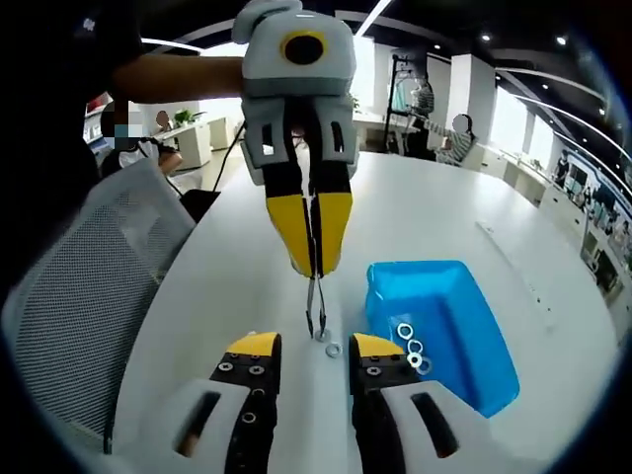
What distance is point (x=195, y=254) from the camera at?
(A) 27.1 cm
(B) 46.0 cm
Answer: A
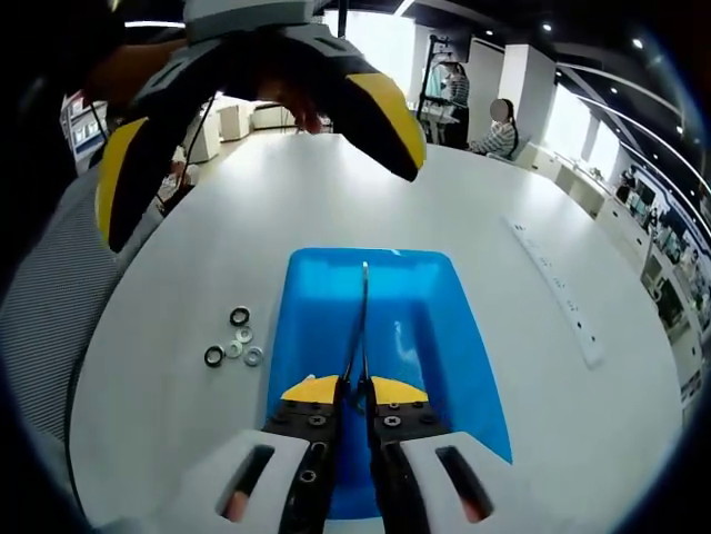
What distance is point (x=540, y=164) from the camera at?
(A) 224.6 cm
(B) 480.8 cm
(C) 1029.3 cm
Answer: A
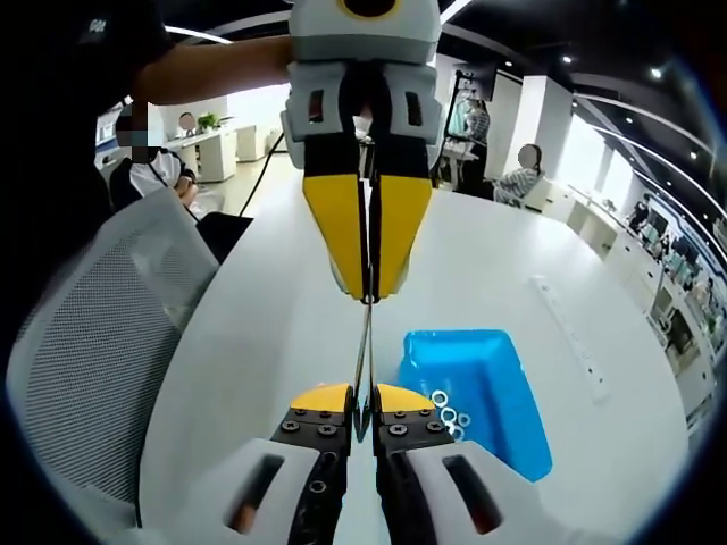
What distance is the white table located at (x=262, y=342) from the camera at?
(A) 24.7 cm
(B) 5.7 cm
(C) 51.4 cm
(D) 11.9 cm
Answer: A
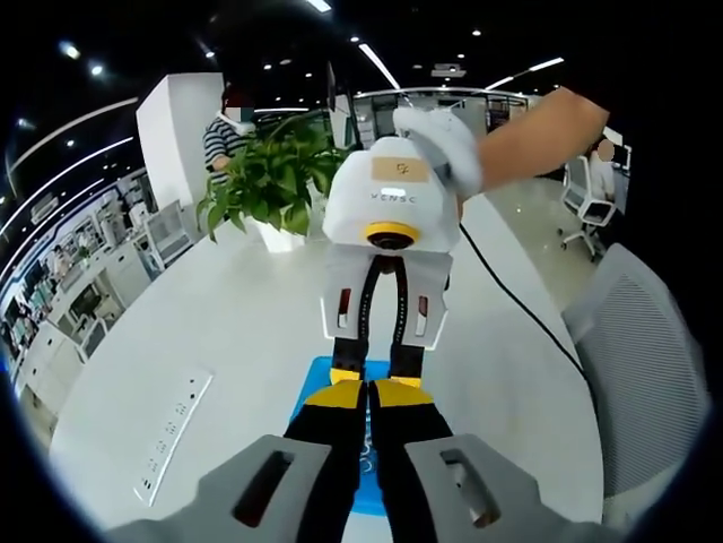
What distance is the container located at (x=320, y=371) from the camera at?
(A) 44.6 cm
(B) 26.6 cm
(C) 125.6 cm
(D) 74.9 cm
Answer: B
